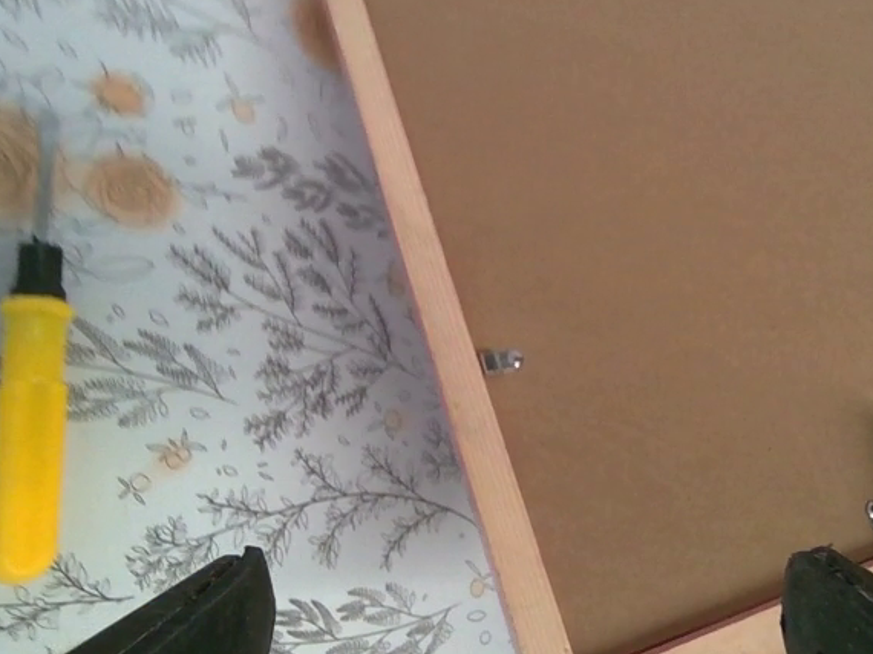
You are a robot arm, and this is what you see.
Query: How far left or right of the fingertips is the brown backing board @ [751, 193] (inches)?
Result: Best guess: 3.8 inches to the right.
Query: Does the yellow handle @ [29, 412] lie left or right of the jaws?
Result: From what I can see, left.
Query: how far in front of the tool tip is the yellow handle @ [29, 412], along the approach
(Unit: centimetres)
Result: It's 8.9 centimetres.
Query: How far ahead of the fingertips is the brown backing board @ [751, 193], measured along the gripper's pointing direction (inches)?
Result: Roughly 8.2 inches.
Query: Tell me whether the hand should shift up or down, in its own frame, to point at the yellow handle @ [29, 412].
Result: You'd move down.
